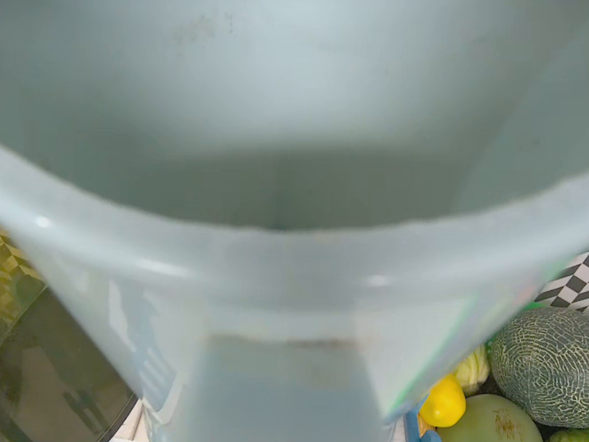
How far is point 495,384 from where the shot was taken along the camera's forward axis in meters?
0.48

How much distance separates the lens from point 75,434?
0.18 meters

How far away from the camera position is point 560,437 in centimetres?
43.7

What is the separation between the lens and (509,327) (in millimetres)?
473

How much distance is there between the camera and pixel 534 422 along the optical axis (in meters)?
0.44

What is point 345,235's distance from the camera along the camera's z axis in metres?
0.04

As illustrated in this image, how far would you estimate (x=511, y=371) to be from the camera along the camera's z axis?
0.45 m
